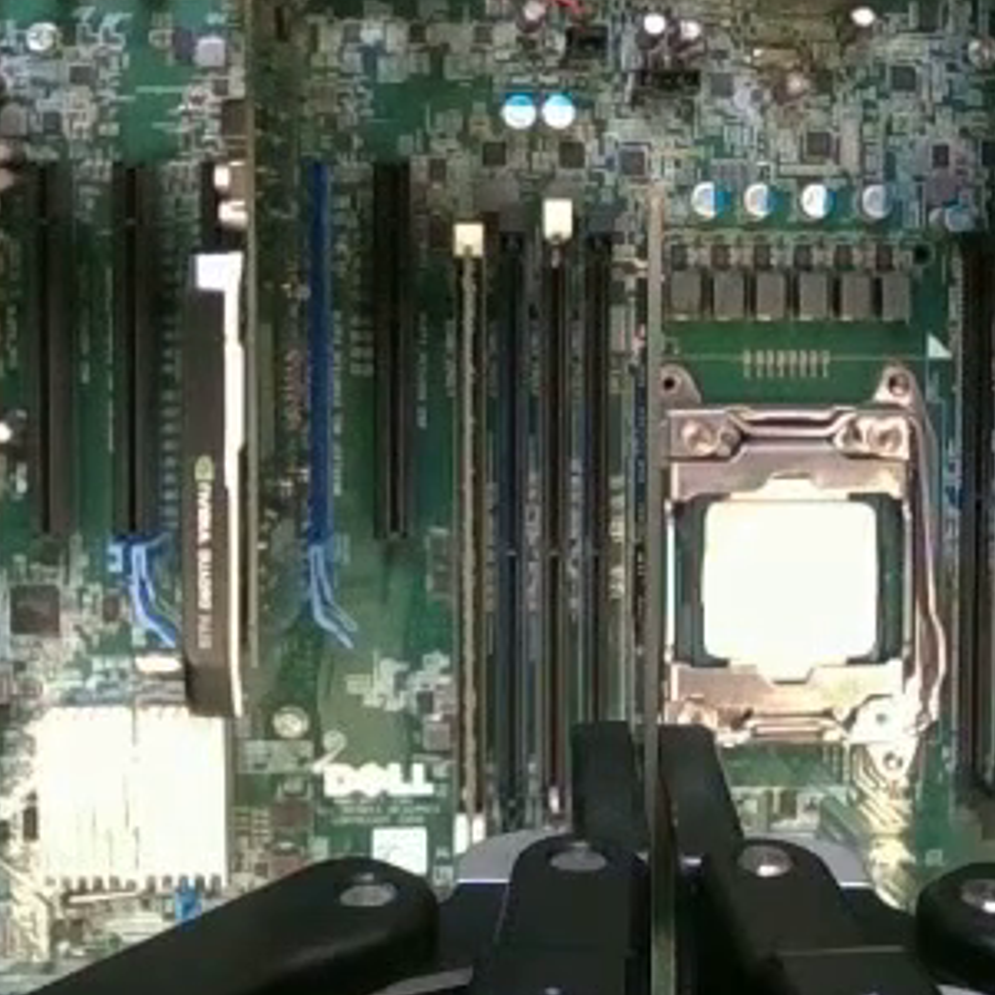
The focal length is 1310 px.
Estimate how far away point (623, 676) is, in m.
0.319
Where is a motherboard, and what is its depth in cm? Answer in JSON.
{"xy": [365, 391], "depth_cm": 31.7}
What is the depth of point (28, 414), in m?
0.305
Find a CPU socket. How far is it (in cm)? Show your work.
Pixel: (798, 563)
Opposite edges: (798, 409), (801, 739)
Apparent size = √((801 - 798)² + (739 - 409)²) = 330 px
Actual size ≈ 8.1 cm
Distance from the camera = focal length × actual size / apparent size = 1310 × 8.1 / 330 = 32.2 cm
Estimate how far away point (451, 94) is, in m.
0.316
